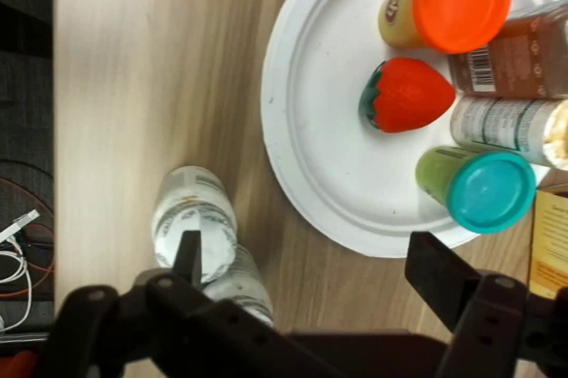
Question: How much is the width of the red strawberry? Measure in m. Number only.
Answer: 0.041

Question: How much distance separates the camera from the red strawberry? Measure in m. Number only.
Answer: 0.216

